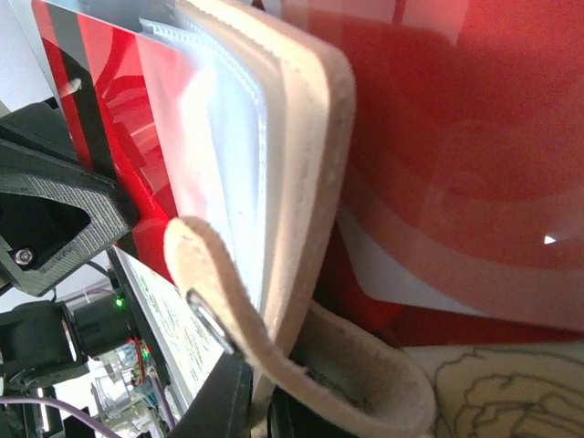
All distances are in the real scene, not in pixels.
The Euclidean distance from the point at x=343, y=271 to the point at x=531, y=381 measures 3 cm.
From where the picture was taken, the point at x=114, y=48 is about 9 cm away.
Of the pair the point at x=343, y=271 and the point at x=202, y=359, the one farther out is the point at x=202, y=359.
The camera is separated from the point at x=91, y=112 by 11 cm.
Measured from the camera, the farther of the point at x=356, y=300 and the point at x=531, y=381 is the point at x=356, y=300.
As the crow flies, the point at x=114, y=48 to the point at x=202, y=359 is 16 cm.
